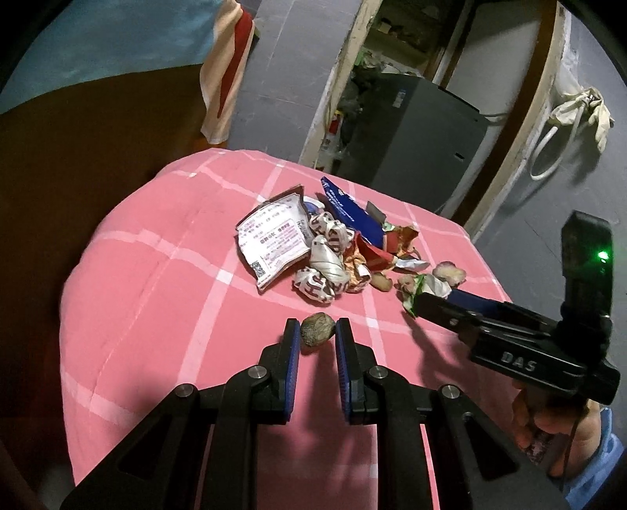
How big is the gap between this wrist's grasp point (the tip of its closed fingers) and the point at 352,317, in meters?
0.041

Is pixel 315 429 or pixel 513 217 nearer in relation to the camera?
pixel 315 429

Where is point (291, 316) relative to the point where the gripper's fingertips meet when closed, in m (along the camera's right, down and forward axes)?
(-0.014, -0.002, 0.016)

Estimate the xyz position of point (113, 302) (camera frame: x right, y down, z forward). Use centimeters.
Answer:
(-11.2, 2.1, 9.7)

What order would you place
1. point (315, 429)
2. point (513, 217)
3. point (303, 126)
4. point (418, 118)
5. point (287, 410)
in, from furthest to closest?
point (418, 118), point (513, 217), point (303, 126), point (315, 429), point (287, 410)

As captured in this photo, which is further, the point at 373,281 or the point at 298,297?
the point at 373,281

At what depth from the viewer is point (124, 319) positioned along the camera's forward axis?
0.313ft

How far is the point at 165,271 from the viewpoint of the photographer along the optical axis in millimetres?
125

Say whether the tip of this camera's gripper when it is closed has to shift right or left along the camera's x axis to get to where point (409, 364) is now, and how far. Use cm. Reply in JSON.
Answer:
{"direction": "right", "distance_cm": 6.5}

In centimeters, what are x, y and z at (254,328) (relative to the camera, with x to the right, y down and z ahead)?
(-3.5, 3.7, 13.1)

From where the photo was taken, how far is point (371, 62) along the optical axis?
122.2cm

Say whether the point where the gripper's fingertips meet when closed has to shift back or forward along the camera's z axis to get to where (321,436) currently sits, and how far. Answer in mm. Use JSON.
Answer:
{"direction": "back", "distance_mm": 30}

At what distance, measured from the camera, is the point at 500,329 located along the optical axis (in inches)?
4.26

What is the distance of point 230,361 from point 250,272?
0.064 m

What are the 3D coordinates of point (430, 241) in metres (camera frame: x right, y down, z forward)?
(0.163, -0.032, 0.314)

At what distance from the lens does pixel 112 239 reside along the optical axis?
12.4 cm

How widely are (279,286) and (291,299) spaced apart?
0.012 meters

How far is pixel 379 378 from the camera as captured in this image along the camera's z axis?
0.239 ft

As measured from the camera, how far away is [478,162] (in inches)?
37.93

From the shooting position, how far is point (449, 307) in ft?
0.471

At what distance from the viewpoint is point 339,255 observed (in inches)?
6.55

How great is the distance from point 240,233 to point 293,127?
0.533m

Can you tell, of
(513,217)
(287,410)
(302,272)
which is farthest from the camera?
(513,217)

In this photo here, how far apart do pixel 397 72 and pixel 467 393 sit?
204.2 centimetres

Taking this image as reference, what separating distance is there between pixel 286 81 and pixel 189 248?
557 millimetres

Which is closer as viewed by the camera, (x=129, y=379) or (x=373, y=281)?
(x=129, y=379)

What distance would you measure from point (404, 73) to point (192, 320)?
6.946 feet
